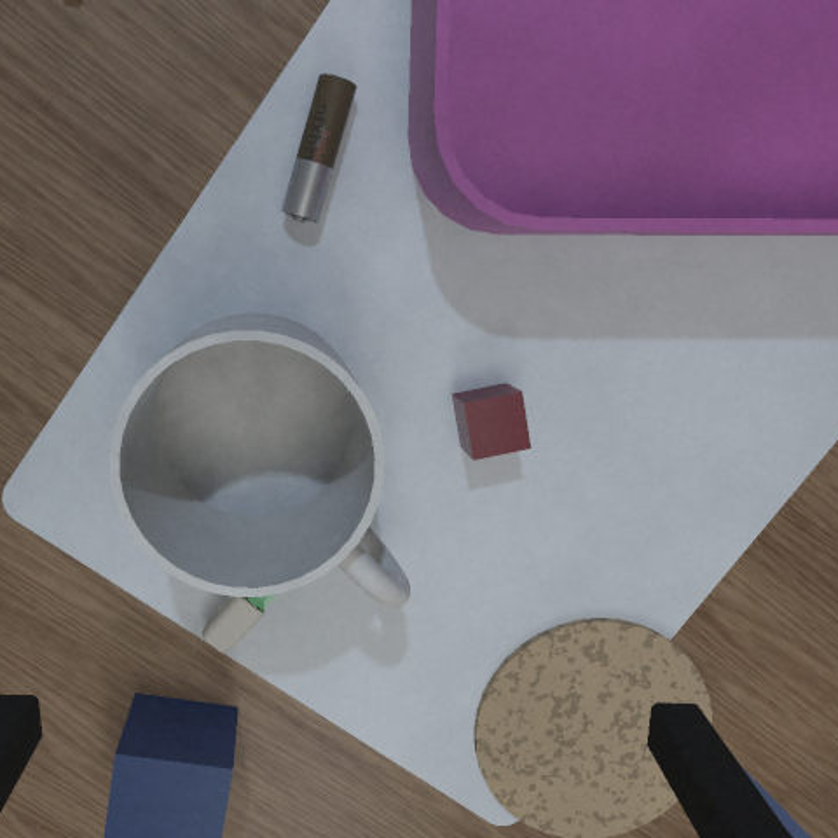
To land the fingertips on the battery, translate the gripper 1 cm left, 9 cm up and 20 cm forward.
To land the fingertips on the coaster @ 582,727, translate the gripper 11 cm right, 14 cm down and 21 cm forward.
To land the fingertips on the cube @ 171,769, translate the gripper 6 cm left, 13 cm down and 16 cm forward.
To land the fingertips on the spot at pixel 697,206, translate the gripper 14 cm right, 7 cm up and 22 cm forward.
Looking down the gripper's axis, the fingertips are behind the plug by 19 cm.
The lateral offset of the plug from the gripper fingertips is 4 cm left.
